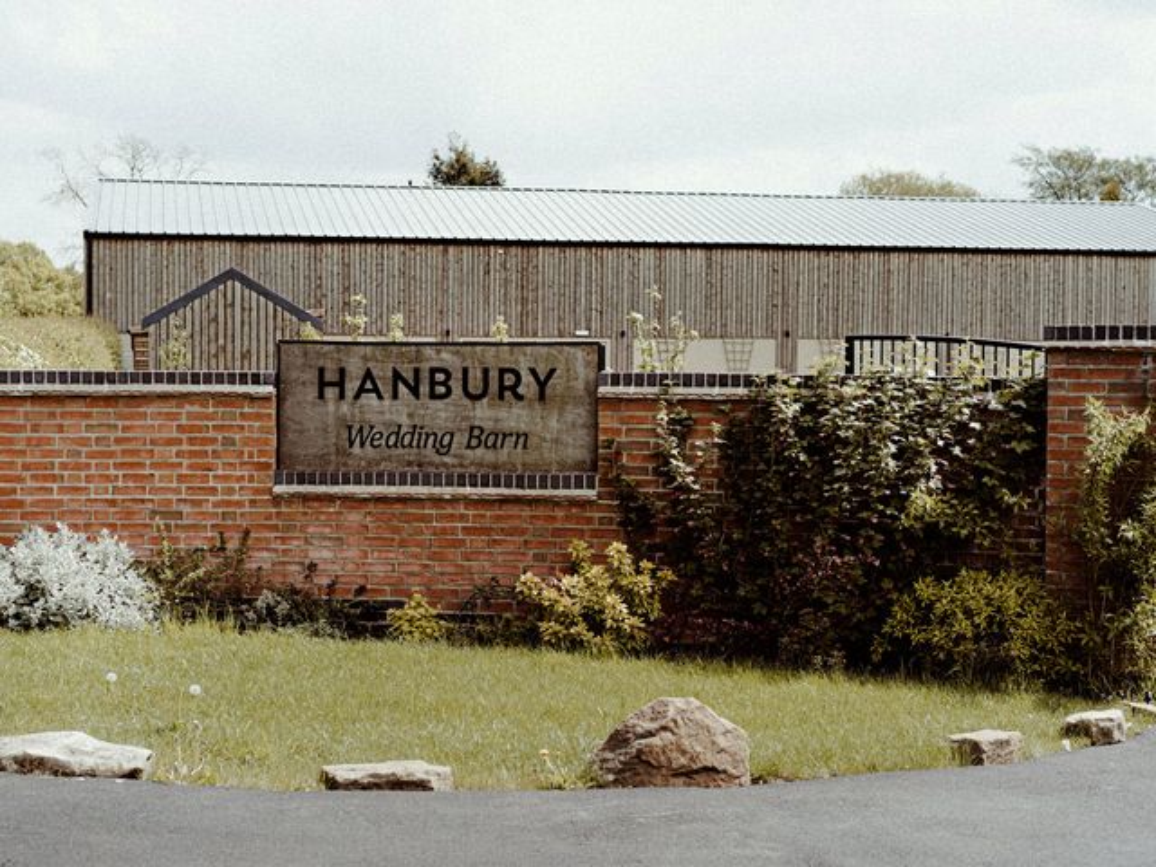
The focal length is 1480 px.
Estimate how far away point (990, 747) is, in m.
7.148
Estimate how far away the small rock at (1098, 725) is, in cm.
773.8
